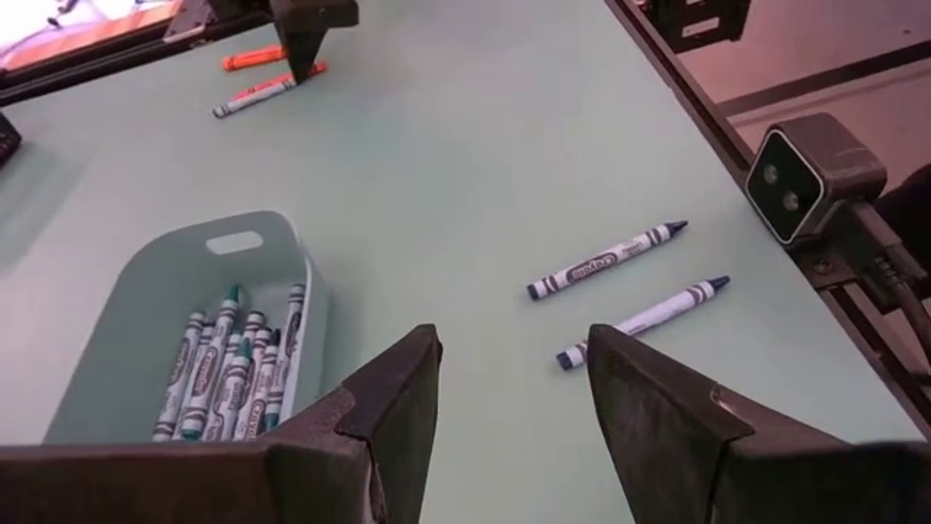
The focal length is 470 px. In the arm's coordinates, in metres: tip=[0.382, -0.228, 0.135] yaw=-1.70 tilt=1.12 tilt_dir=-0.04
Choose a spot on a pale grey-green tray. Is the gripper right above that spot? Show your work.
Pale grey-green tray: pixel (101, 342)
Spot straight below the gripper: (548, 507)
Error right in the picture ≈ -0.206 m
Error up in the picture ≈ 0.070 m
Picture right, in the arm's axes = (cos(yaw), sin(yaw)) = (cos(-1.70), sin(-1.70)) = (-0.129, -0.992)
Picture up, in the arm's axes = (-sin(yaw), cos(yaw)) = (0.992, -0.129)
Move = error right * picture right + error up * picture up = -0.206 * (-0.129, -0.992) + 0.070 * (0.992, -0.129) = (0.096, 0.195) m
Goal = tip + move = (0.382, -0.228) + (0.096, 0.195) = (0.478, -0.033) m
Length of the move = sqrt(0.096^2 + 0.195^2) = 0.217 m
Lined up (within 0.02 m)? 0.217 >= 0.02, so no
